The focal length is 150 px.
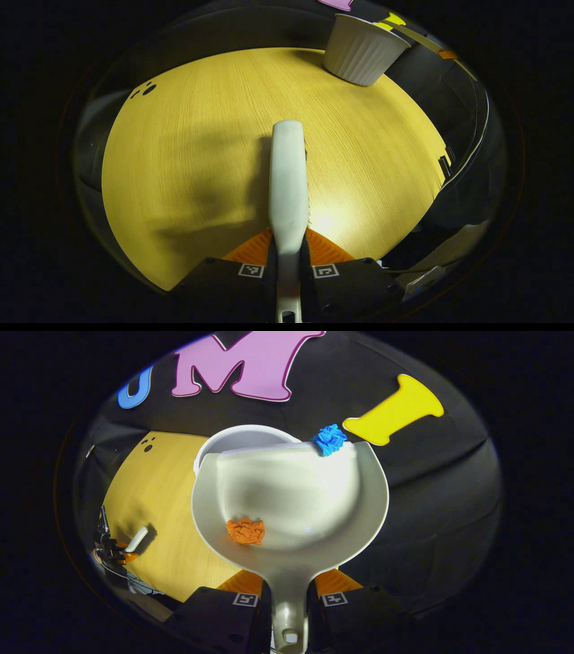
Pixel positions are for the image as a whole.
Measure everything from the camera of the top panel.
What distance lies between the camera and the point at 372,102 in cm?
27.9

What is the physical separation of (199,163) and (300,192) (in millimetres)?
146

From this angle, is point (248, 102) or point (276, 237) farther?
point (248, 102)

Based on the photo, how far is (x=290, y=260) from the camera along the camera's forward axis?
96 mm

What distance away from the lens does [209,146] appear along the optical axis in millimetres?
186

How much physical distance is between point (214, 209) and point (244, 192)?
4.8 centimetres

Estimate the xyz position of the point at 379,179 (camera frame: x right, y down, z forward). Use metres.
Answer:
(0.152, 0.027, 0.201)

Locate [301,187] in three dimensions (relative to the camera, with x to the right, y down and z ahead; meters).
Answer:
(0.013, 0.022, 0.124)

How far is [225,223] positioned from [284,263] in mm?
93

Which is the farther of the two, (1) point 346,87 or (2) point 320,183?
(1) point 346,87

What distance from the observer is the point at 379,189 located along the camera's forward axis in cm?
19.4

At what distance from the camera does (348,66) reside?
0.253 metres

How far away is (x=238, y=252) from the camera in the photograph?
89mm

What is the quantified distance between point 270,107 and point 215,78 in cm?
18.9

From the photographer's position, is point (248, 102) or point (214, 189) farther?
point (248, 102)

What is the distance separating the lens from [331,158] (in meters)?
0.202

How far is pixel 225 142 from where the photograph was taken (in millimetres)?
191
